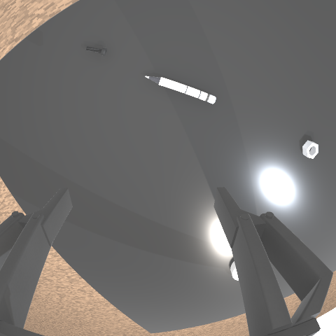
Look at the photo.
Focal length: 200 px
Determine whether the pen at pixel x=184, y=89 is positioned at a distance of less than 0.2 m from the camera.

No

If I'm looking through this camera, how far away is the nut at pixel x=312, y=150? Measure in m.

~0.289 m

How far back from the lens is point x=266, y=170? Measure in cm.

~30.7 cm

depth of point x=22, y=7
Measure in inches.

~24.3 in

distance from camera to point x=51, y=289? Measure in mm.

~1532 mm

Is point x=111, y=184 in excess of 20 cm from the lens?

Yes

